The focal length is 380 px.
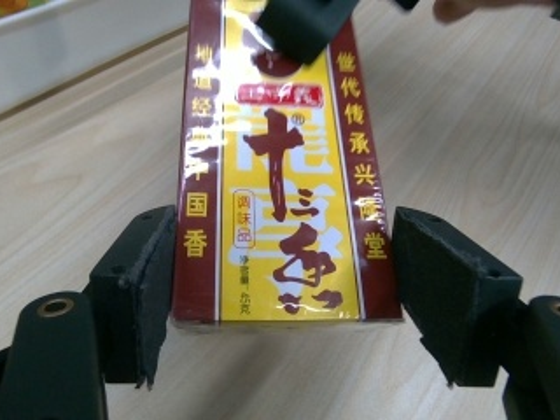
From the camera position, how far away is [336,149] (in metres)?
0.100

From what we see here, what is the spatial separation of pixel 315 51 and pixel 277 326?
0.246 feet

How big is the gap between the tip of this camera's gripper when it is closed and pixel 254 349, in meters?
0.060

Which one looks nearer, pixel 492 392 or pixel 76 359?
pixel 76 359

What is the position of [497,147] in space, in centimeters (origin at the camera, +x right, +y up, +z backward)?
(13.6, 3.9, -24.8)

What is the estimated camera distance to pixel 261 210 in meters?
0.090

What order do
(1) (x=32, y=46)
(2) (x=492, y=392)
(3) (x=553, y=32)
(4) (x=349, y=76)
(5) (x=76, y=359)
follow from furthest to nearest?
(3) (x=553, y=32) → (1) (x=32, y=46) → (2) (x=492, y=392) → (4) (x=349, y=76) → (5) (x=76, y=359)

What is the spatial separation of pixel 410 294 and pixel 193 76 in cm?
7.8

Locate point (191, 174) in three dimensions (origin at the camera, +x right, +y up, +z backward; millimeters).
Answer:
(-21, 9, -91)

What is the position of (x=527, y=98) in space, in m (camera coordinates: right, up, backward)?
(0.178, 0.080, -0.286)

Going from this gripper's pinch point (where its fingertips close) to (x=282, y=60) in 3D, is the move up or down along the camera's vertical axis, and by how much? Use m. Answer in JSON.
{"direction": "up", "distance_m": 0.052}

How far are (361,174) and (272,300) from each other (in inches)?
1.58

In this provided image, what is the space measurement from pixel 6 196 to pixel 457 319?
0.188 meters

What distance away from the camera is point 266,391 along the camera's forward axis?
0.463 ft

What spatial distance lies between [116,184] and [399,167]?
0.508 feet

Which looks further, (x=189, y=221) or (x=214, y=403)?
(x=214, y=403)

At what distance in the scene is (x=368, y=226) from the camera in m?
0.093

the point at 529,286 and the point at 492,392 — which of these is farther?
the point at 529,286

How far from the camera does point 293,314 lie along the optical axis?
0.081 metres

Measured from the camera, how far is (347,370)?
151mm

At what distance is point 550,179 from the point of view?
239mm

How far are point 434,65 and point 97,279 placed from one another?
298mm

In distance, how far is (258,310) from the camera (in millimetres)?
80

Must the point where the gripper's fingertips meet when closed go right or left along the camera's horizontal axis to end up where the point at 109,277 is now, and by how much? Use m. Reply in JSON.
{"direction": "left", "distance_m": 0.029}

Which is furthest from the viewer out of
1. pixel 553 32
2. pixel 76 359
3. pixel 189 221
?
pixel 553 32

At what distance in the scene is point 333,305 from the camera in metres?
0.084

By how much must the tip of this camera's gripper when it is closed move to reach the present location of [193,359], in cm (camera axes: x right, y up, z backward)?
(-3.4, -5.0, -2.9)
